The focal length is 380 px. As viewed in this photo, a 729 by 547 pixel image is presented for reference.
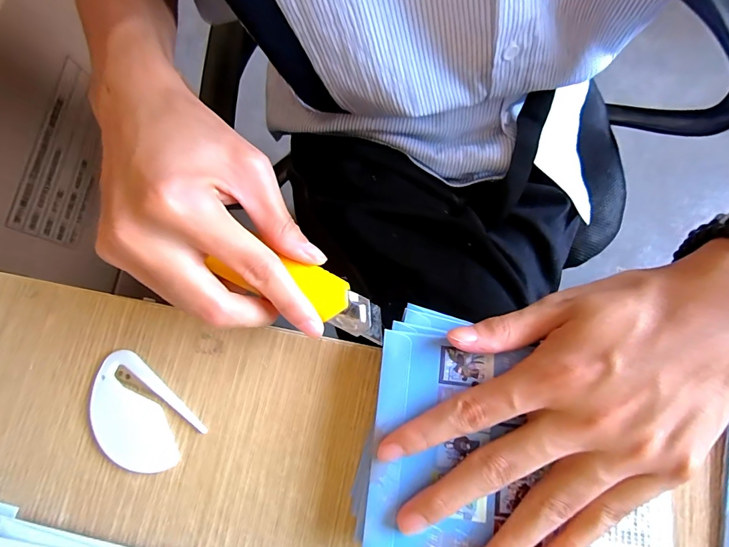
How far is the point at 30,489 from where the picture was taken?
212mm

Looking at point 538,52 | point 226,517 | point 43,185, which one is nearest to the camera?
point 226,517

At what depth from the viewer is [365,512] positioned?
0.185 metres

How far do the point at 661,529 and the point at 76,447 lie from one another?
0.307 metres

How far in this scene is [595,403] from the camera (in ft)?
0.541

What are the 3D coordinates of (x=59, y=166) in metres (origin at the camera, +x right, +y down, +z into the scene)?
(-0.424, -0.149, 0.524)

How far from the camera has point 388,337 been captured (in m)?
0.202

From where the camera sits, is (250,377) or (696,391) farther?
(250,377)

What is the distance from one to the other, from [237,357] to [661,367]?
21.2 centimetres

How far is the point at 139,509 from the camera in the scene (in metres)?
0.207

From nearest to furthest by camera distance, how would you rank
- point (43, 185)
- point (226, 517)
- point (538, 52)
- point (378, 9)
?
1. point (226, 517)
2. point (378, 9)
3. point (538, 52)
4. point (43, 185)

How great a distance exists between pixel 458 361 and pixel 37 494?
24.5 cm

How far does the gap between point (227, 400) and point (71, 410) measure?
9.2 centimetres

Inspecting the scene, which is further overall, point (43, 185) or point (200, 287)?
point (43, 185)

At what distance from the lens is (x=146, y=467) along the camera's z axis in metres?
0.211

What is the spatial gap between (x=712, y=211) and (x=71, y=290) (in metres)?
1.316

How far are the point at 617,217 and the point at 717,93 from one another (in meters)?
0.882

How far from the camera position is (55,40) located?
49.6 centimetres

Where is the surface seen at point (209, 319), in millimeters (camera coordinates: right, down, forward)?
(-71, 21, 174)

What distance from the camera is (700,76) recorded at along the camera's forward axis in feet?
3.452

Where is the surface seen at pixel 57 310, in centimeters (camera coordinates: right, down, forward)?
(-19.0, 2.3, 23.3)

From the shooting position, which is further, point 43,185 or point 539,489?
point 43,185

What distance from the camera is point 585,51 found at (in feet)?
1.010
